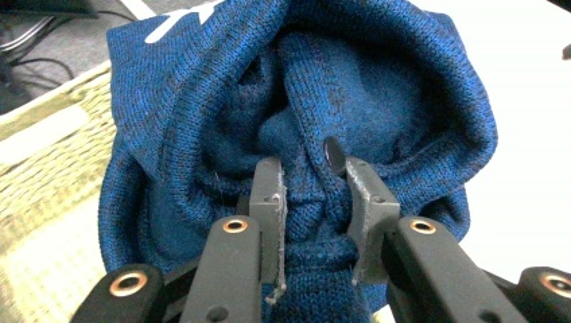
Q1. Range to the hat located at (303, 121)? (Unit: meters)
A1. approximately 0.092 m

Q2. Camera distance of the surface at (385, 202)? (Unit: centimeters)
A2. approximately 7.4 cm

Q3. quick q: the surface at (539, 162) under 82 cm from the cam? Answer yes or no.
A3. yes

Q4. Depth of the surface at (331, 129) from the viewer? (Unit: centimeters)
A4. approximately 9.4 cm

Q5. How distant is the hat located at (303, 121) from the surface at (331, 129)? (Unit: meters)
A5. approximately 0.010 m

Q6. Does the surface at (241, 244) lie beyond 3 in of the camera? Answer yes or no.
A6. no

